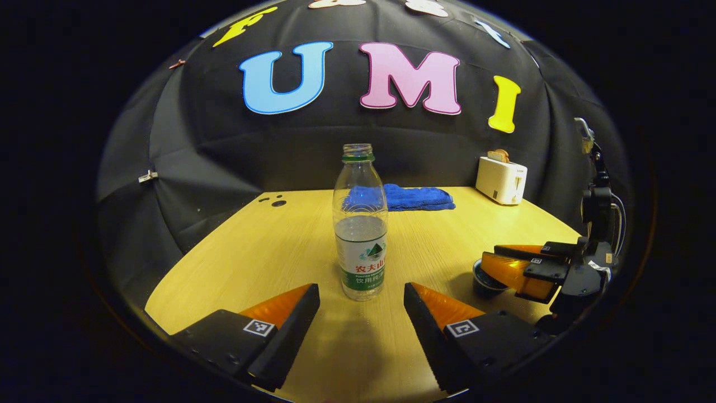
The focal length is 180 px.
distance from camera to point (480,274) (cm)? 19.0 cm.
Which lies at a shorter distance from the camera: point (310,252) or point (285,205)? Point (310,252).
camera to point (448,122) distance pls
Use cm. 51.7 cm.
Give me the depth of point (279,83). Use cm. 40.8 cm.
I'd like the distance from the camera to point (464,238). Use cm. 35.1 cm.
Please tell me the depth of point (349,103) as seen from the camera. Use cm. 47.6 cm.
